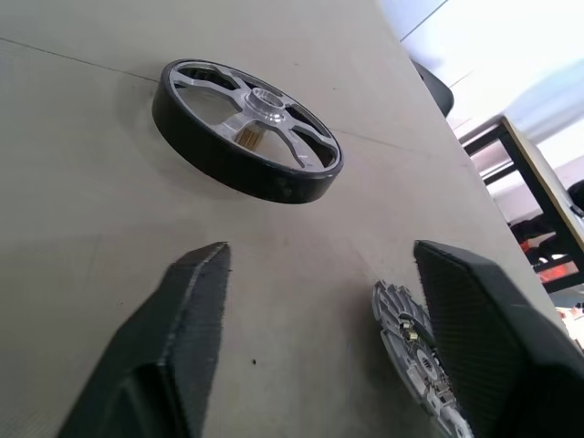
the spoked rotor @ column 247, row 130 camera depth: 158 mm
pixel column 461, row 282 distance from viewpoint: 76 mm
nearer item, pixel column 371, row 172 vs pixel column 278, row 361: Pixel column 278, row 361
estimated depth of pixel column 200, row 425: 70 mm
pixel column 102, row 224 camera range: 117 mm
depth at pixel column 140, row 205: 130 mm
